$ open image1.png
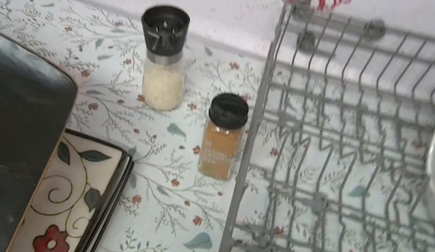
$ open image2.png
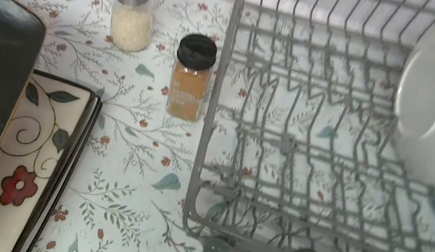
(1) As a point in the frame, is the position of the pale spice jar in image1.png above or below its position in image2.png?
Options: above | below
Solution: below
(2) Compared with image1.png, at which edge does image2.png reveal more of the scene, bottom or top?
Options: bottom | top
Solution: bottom
